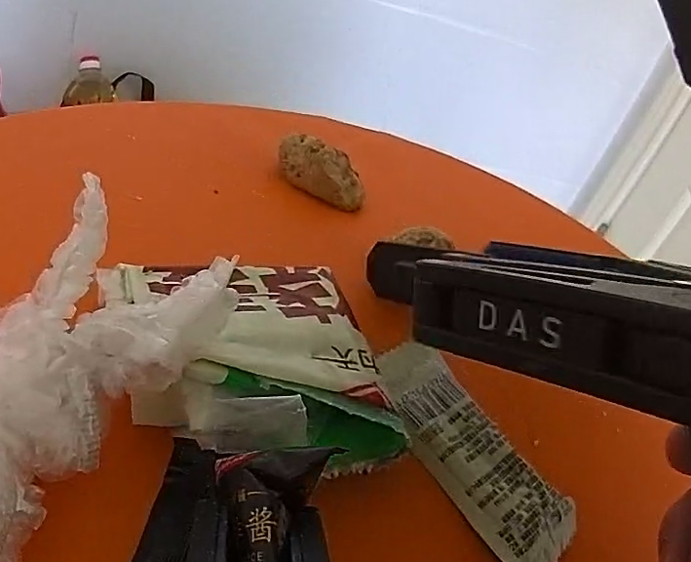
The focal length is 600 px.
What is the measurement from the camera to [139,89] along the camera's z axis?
2.600ft

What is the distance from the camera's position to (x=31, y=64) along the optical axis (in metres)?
0.738

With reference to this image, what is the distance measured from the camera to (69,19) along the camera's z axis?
0.704 m

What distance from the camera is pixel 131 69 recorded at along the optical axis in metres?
0.769

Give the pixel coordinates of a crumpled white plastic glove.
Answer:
(18, 411)

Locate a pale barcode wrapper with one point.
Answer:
[485,460]

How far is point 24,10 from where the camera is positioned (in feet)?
2.242
